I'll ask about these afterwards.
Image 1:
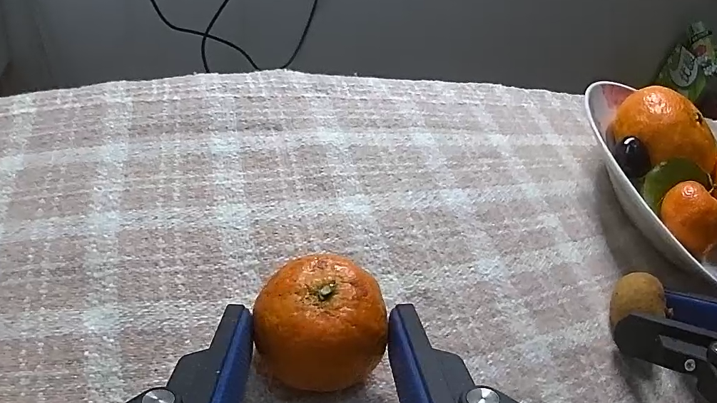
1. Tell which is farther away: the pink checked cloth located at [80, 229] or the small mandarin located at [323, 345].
the pink checked cloth
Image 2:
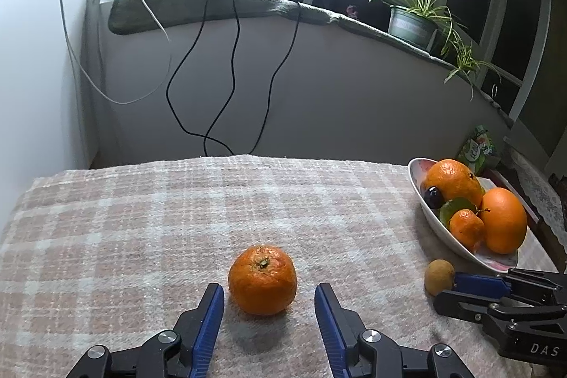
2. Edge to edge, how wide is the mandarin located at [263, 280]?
about 3.7 centimetres
